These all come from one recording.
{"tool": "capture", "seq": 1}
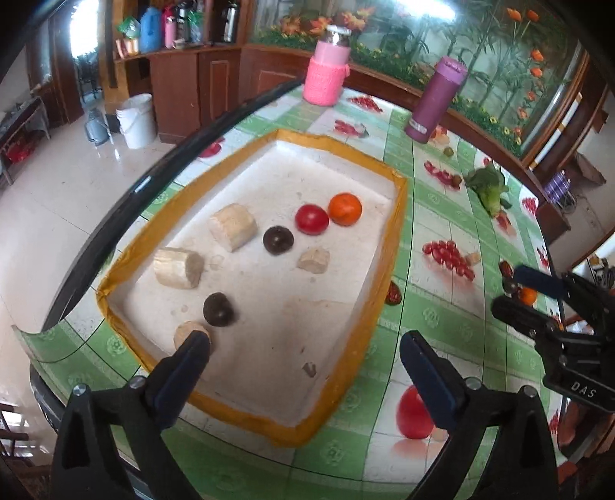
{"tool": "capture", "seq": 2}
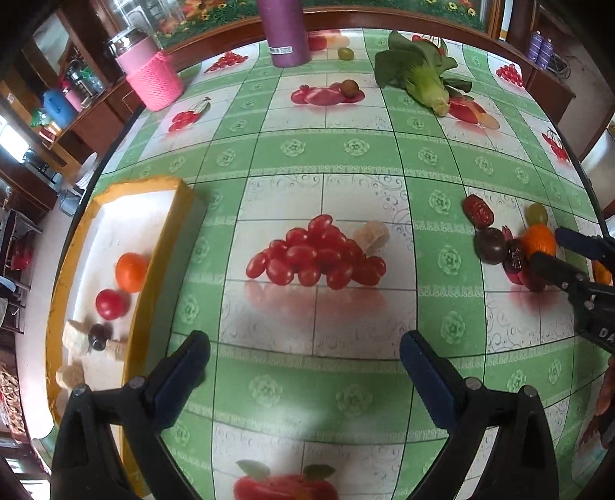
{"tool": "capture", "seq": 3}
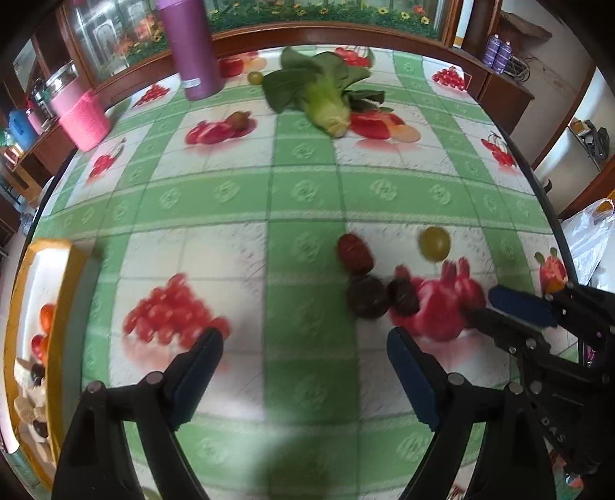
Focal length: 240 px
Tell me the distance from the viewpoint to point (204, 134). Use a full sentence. The distance between the lens and point (204, 134) is 8.9 inches.
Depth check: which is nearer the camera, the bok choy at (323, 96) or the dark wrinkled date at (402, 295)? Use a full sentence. In the comparison between the bok choy at (323, 96) and the dark wrinkled date at (402, 295), the closer to the camera is the dark wrinkled date.
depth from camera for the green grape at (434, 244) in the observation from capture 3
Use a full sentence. The distance from the camera to the green grape at (434, 244) in the observation from capture 3 is 5.8 inches.
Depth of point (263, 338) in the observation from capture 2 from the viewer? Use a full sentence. The scene depth at point (263, 338) in the observation from capture 2 is 5.9 inches.
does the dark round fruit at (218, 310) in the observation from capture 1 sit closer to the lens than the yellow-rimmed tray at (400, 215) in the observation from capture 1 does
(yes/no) yes
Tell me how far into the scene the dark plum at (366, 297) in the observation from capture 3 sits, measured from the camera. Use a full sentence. From where the picture was taken, the dark plum at (366, 297) in the observation from capture 3 is about 5.3 inches away.
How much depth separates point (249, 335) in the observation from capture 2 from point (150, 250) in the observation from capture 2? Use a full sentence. The camera's distance to point (150, 250) in the observation from capture 2 is greater than its distance to point (249, 335) in the observation from capture 2 by 1.4 inches.
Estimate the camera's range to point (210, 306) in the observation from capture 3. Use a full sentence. The estimated depth of point (210, 306) in the observation from capture 3 from the camera is 5.9 inches.
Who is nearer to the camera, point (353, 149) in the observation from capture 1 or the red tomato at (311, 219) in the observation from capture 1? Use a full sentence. From the camera's viewpoint, the closer of point (353, 149) in the observation from capture 1 and the red tomato at (311, 219) in the observation from capture 1 is the red tomato at (311, 219) in the observation from capture 1.
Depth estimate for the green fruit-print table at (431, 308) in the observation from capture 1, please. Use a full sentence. The z-distance from the camera to the green fruit-print table at (431, 308) in the observation from capture 1 is 8.8 inches.
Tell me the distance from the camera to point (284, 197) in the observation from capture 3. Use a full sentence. The depth of point (284, 197) in the observation from capture 3 is 7.2 inches.
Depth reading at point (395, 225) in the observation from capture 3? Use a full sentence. From where the picture was taken, point (395, 225) in the observation from capture 3 is about 6.8 inches away.
